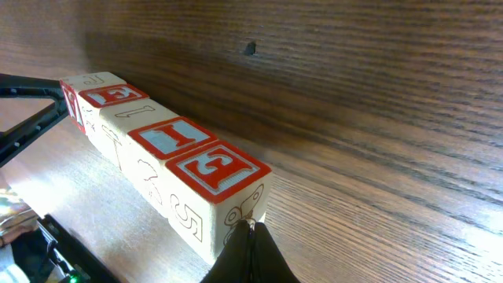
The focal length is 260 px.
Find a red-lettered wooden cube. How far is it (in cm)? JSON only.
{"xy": [217, 179], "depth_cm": 9.1}
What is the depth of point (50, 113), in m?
0.17
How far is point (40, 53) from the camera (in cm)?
24.1
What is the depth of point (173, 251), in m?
0.23
